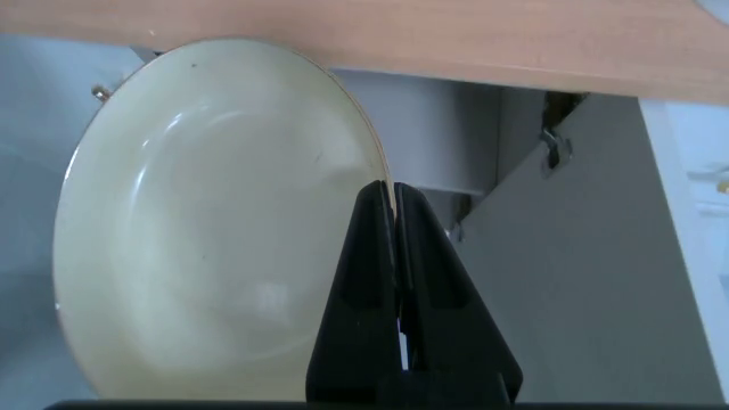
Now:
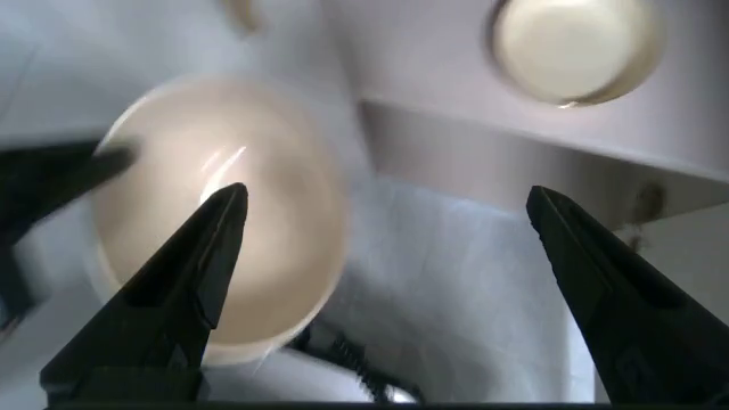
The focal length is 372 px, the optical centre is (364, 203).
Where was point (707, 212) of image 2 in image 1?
[476, 210]
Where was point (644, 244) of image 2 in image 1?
[463, 233]
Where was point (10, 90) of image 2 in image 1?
[5, 191]
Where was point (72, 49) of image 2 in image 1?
[52, 158]
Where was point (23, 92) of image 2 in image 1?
[13, 191]
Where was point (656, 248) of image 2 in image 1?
[466, 235]
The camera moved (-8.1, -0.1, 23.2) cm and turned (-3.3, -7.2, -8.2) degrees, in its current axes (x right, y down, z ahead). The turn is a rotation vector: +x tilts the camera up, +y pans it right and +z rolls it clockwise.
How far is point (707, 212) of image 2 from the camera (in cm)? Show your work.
Same point in image 1: (476, 210)
Lens distortion: small
With the camera's turn undone = (476, 210) rotated by (3.3, 7.2, 8.2) degrees = (528, 209)
Shift in x = 528 − 707 = -179 px
Pixels from centre = 528 − 364 = 164 px
Depth = (focal length × move right − pixels from centre × move ahead) ÷ shift = (372 × (-8.1) − 164 × 23.2) ÷ (-179) = (-3013.2 − 3804.8) ÷ (-179) = -6818 ÷ (-179) = 38.1 cm
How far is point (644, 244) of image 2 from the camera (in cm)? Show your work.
Same point in image 1: (463, 233)
Lens distortion: small
With the camera's turn undone = (463, 233) rotated by (3.3, 7.2, 8.2) degrees = (510, 230)
Shift in x = 510 − 644 = -134 px
Pixels from centre = 510 − 364 = 146 px
Depth = (focal length × move right − pixels from centre × move ahead) ÷ shift = (372 × (-8.1) − 146 × 23.2) ÷ (-134) = (-3013.2 − 3387.2) ÷ (-134) = -6400.4 ÷ (-134) = 47.8 cm
